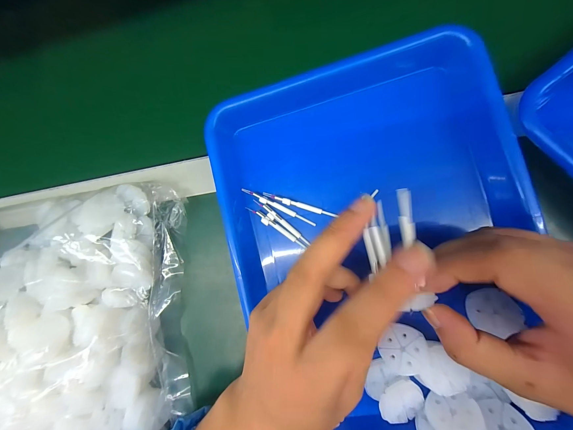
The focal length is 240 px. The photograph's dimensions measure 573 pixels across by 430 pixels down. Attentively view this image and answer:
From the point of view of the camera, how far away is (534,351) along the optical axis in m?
0.128

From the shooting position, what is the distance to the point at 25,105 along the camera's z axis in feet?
2.771

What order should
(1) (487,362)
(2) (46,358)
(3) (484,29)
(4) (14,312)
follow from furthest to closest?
(3) (484,29), (4) (14,312), (2) (46,358), (1) (487,362)

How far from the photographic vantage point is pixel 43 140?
0.918 m

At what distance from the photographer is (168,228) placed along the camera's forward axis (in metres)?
0.257

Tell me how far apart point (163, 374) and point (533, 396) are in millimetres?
290

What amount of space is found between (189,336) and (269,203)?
0.169 m

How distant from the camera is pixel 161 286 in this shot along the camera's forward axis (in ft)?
0.825

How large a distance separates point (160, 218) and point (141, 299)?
84mm

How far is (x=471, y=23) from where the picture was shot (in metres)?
0.649

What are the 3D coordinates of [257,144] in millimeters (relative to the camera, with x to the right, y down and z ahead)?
(-31, -76, 262)

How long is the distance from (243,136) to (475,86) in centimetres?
21.0

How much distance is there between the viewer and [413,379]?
210 mm

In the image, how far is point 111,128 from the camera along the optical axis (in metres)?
0.970

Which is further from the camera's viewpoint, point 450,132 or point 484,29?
point 484,29

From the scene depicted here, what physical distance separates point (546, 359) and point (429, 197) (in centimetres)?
13.9

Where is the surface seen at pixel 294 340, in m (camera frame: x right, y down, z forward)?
(0.004, 0.070, 0.135)

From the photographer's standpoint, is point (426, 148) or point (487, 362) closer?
point (487, 362)

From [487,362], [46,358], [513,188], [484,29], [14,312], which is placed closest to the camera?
[487,362]

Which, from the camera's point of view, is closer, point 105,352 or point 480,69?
point 480,69

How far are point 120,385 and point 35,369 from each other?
0.070 m

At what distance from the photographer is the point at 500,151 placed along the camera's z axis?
0.193 m

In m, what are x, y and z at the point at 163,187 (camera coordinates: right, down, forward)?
(-0.129, -0.029, 0.254)
